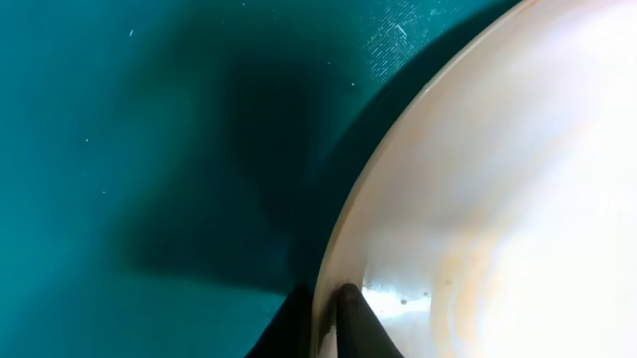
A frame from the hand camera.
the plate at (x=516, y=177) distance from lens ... 87 mm.
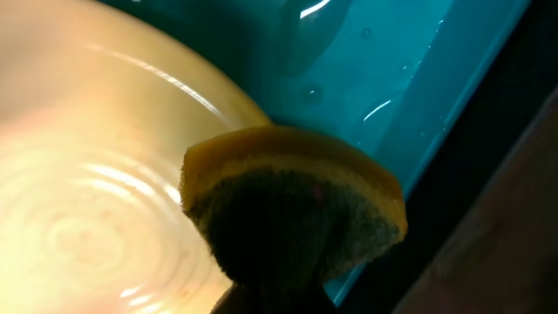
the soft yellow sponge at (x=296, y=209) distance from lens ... 67 mm.
